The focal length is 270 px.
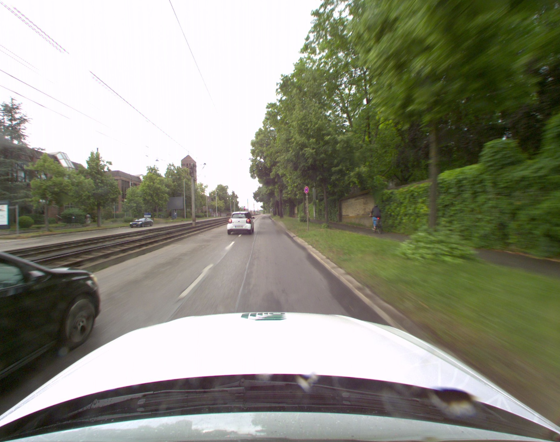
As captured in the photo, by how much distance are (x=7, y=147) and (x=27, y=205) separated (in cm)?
877

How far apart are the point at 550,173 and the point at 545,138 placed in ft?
3.97

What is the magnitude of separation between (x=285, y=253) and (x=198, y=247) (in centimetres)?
454

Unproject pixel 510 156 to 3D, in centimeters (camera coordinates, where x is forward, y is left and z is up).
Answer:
(877, -699, 197)

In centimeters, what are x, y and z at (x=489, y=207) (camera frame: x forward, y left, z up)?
(911, -659, 43)

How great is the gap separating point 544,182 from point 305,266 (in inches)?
248

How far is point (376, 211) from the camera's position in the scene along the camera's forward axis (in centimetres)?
1529

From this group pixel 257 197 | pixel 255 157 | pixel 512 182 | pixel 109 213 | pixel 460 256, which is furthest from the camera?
pixel 257 197

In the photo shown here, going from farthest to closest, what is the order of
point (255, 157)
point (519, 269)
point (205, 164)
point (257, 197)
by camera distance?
point (257, 197), point (255, 157), point (205, 164), point (519, 269)

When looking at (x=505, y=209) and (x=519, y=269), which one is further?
(x=505, y=209)

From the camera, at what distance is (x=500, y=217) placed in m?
8.63

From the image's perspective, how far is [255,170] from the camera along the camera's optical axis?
111 ft

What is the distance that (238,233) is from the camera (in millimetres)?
18932

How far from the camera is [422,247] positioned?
266 inches

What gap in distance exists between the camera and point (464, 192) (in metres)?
10.4

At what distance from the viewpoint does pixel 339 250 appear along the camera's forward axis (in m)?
8.72

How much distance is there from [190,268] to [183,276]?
865 millimetres

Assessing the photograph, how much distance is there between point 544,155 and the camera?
789 cm

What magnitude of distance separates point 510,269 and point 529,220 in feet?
11.6

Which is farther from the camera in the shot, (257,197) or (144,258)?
(257,197)

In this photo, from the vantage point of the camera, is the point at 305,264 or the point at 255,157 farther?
the point at 255,157

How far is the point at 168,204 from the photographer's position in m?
60.8

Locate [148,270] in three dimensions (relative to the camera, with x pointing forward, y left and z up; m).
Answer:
(7.16, 3.62, -1.35)
